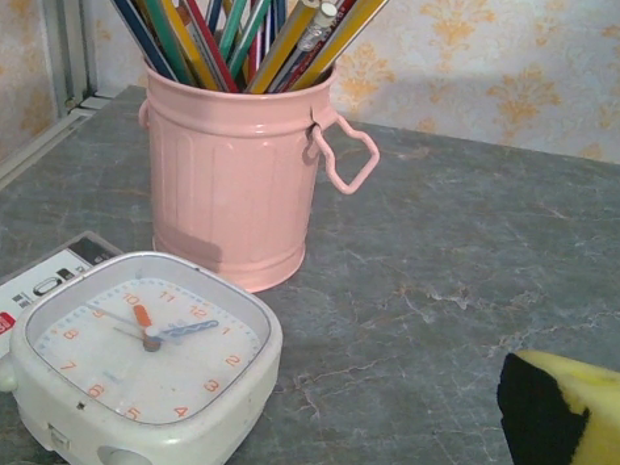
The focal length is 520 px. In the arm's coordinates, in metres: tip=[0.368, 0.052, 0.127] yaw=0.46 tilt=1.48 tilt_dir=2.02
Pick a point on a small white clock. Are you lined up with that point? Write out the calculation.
Small white clock: at (138, 372)
Going straight down, the gripper lands: below the image
Gap right in the image ≈ -0.032 m
Gap up in the image ≈ 0.065 m
Image right, in the arm's axes = (cos(yaw), sin(yaw)) = (cos(0.46), sin(0.46)) = (0.896, 0.444)
Image up, in the arm's axes = (-sin(yaw), cos(yaw)) = (-0.444, 0.896)
Move = gap right × image right + gap up × image up = -0.032 × (0.896, 0.444) + 0.065 × (-0.444, 0.896) = (-0.058, 0.044) m
Target = tip + move = (0.368, 0.052) + (-0.058, 0.044) = (0.310, 0.096) m
Length of the move = √((-0.058)² + 0.044²) = 0.073 m
Lined up (within 0.02 m)? 0.073 ≥ 0.02, so no
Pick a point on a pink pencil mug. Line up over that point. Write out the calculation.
Pink pencil mug: at (234, 156)
Going straight down, the gripper lands: below the image
Gap right in the image ≈ -0.001 m
Gap up in the image ≈ 0.147 m
Image right, in the arm's axes = (cos(yaw), sin(yaw)) = (cos(0.46), sin(0.46)) = (0.896, 0.444)
Image up, in the arm's axes = (-sin(yaw), cos(yaw)) = (-0.444, 0.896)
Move = gap right × image right + gap up × image up = -0.001 × (0.896, 0.444) + 0.147 × (-0.444, 0.896) = (-0.066, 0.131) m
Target = tip + move = (0.368, 0.052) + (-0.066, 0.131) = (0.302, 0.183) m
Length of the move = √((-0.066)² + 0.131²) = 0.147 m
Lined up before the move (within 0.02 m)? 0.147 ≥ 0.02, so no
